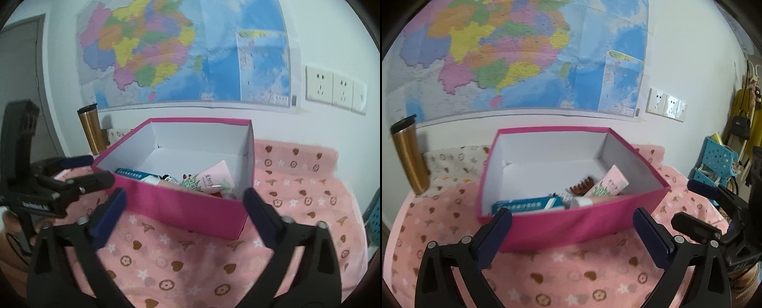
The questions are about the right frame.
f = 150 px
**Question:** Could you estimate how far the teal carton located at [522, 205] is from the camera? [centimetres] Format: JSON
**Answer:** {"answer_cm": 21.4}

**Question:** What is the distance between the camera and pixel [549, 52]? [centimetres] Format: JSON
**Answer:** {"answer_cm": 26.5}

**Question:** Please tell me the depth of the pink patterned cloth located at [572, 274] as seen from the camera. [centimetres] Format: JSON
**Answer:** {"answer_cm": 16.8}

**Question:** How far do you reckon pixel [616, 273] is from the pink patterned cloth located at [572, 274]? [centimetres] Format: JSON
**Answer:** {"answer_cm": 6.8}

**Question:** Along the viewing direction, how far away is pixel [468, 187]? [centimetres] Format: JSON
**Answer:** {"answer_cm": 27.8}

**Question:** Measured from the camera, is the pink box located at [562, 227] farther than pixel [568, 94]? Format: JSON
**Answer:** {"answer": false}

